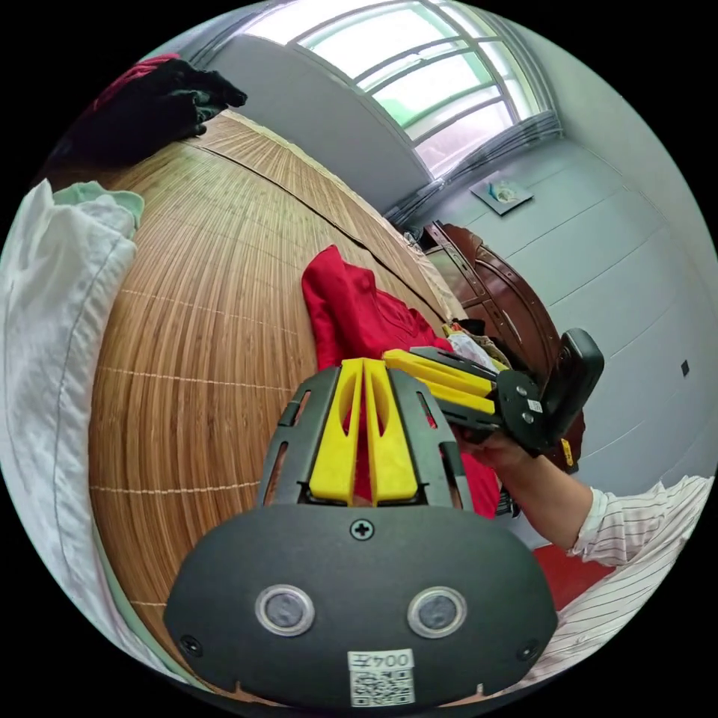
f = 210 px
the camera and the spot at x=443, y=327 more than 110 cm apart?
Nope.
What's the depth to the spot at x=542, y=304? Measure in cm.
119.3 cm.
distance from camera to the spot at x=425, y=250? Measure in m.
1.684 m.
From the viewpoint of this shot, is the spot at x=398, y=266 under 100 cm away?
Yep.
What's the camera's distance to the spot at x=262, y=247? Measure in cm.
22.1 cm.
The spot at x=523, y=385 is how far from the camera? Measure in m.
0.150 m.
